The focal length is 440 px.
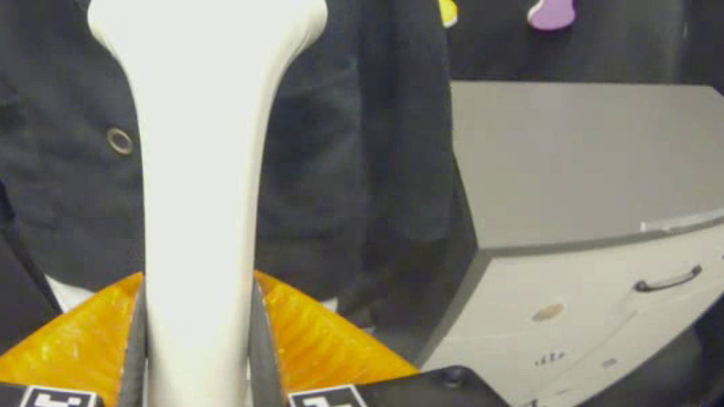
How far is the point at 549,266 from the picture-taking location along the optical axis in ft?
1.129

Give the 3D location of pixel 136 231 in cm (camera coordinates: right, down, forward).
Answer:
(-18.3, 3.3, 33.0)

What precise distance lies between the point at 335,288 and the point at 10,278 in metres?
1.154

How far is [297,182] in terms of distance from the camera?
313mm

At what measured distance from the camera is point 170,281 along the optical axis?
118 mm

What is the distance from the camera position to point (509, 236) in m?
0.342

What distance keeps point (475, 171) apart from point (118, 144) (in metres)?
0.318

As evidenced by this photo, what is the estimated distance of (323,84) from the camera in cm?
27.3

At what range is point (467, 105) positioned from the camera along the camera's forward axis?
51.0cm

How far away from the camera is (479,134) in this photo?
458 millimetres

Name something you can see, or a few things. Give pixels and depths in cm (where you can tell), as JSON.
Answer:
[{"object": "grey-topped white cabinet", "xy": [599, 206]}, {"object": "white garment steamer", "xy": [204, 152], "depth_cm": 12.2}]

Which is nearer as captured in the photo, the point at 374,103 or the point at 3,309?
the point at 374,103

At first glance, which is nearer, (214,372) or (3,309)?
(214,372)

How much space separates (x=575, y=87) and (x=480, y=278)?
0.327 meters

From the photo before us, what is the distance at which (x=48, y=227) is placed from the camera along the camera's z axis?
1.099 ft

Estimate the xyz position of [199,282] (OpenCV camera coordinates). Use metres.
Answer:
(-0.044, 0.028, 0.119)

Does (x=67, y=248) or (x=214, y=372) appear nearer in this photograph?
(x=214, y=372)

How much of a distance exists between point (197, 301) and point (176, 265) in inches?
0.55
